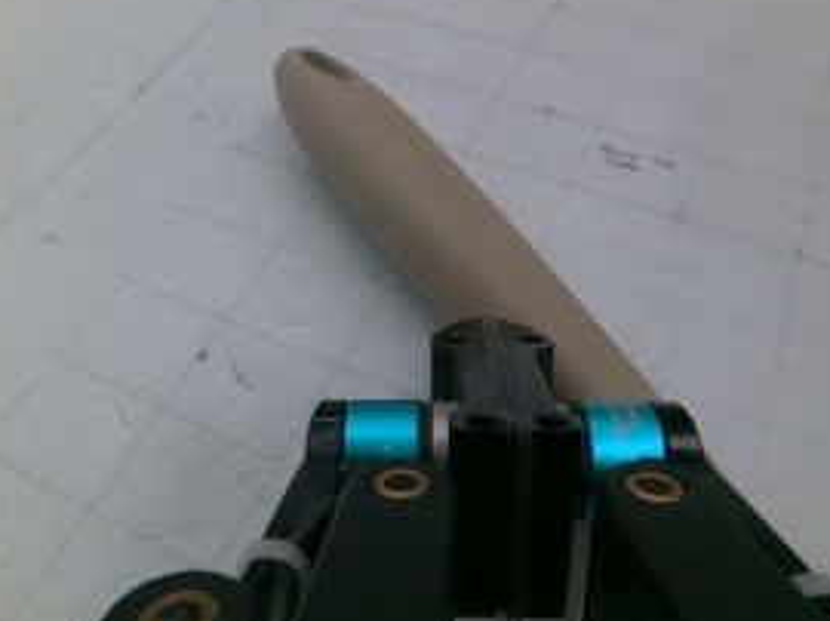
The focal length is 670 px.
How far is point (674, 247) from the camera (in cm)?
13.0
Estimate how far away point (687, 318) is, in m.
0.122
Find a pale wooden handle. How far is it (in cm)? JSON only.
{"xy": [431, 219], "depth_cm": 10.1}
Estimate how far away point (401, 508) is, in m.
0.062
